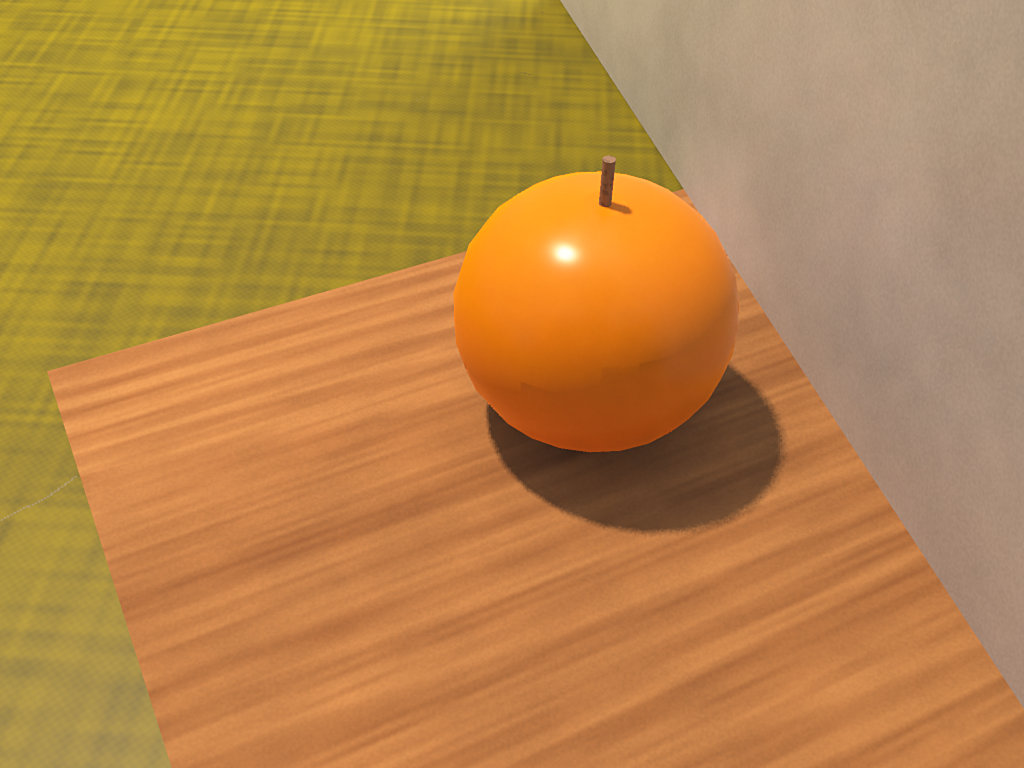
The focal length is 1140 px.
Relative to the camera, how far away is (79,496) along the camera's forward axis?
0.787 feet

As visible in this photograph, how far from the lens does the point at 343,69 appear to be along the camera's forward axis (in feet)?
1.226

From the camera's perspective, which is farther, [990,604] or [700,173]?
[700,173]

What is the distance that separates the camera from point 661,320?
0.215 metres

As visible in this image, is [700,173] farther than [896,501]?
Yes

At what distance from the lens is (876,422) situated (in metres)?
0.243

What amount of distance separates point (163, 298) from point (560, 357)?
0.121 meters

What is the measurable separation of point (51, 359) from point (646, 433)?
0.143 metres

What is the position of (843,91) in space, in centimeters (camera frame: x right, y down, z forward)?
(6.8, -6.0, 23.4)

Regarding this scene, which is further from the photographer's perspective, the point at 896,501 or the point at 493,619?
the point at 896,501

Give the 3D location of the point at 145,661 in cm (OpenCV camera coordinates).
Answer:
(-6.8, 5.1, 21.1)

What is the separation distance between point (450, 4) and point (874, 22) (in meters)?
0.222

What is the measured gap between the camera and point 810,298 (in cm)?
26.3

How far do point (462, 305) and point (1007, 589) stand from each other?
0.381 feet

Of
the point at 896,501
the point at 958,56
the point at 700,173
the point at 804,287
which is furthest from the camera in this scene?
the point at 700,173

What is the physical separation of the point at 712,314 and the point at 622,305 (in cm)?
2.0

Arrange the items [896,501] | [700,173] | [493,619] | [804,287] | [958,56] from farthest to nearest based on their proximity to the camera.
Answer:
1. [700,173]
2. [804,287]
3. [896,501]
4. [493,619]
5. [958,56]

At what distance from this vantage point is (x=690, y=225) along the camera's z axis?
227 millimetres

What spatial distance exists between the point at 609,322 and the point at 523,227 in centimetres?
2.7

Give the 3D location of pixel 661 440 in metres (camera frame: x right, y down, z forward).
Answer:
(0.033, 0.013, 0.255)

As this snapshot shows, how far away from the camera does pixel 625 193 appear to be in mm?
227

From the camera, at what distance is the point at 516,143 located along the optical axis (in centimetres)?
34.4

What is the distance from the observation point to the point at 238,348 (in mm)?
274
